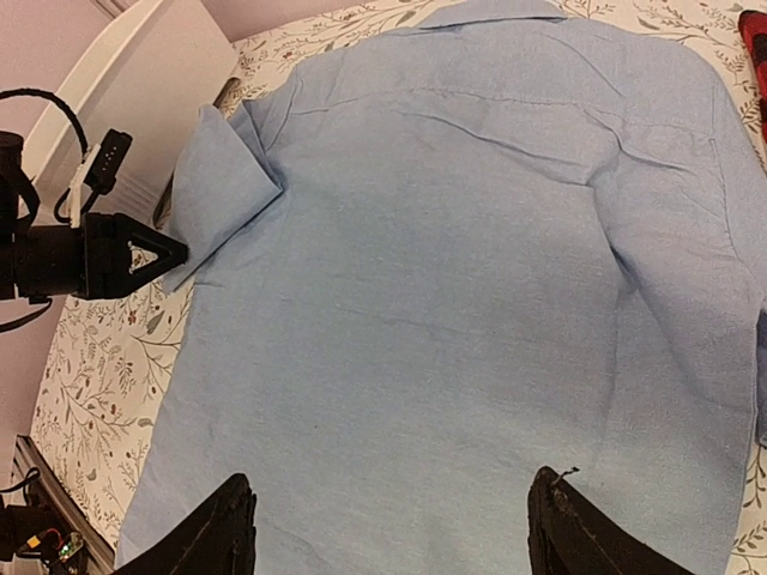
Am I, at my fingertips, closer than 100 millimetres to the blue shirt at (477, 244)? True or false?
false

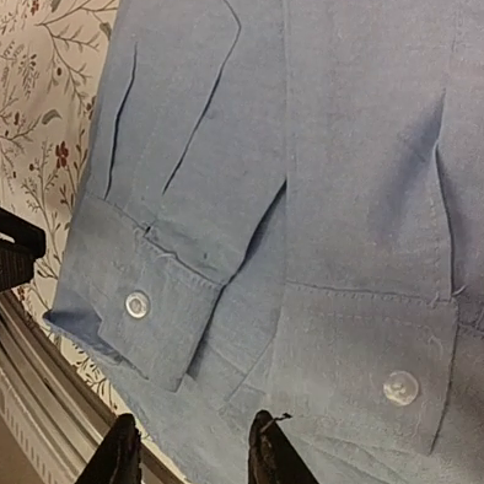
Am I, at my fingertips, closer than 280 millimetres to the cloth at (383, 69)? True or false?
true

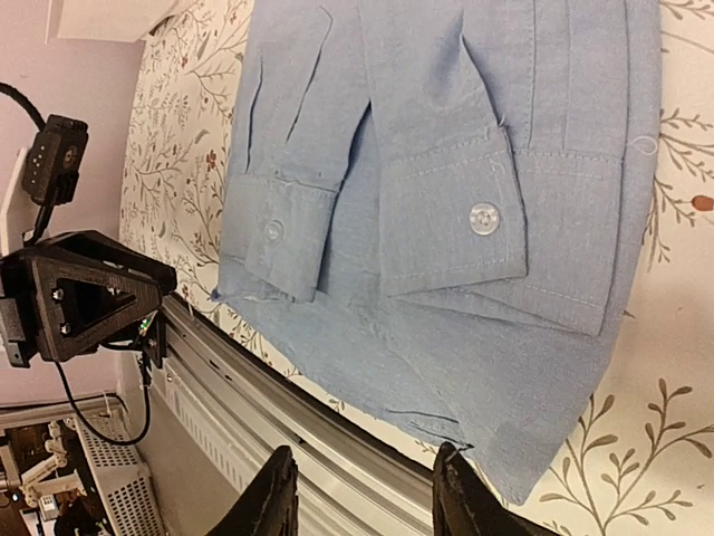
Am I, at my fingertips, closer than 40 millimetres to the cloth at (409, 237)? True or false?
false

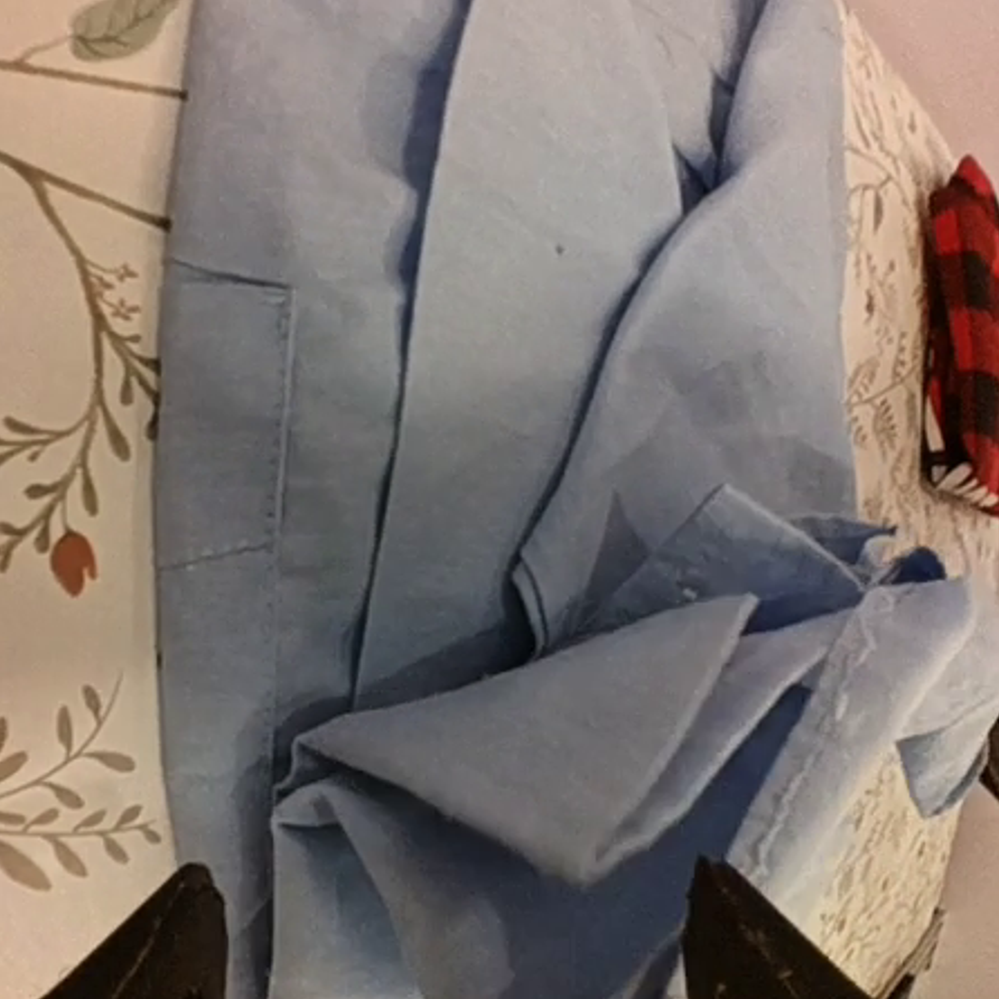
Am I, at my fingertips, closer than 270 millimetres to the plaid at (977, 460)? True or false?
false

